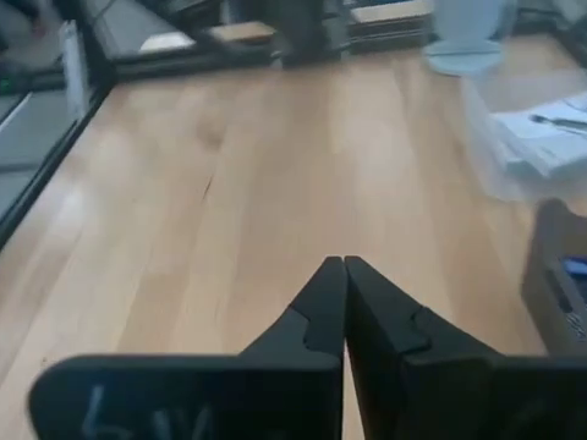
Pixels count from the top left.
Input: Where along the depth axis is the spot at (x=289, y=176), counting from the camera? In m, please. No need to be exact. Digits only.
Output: 0.46
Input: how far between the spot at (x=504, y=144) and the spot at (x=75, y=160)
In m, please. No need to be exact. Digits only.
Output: 0.54
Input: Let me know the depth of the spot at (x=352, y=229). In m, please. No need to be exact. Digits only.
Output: 0.39
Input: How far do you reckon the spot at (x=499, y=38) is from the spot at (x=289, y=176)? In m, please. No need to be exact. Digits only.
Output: 0.36
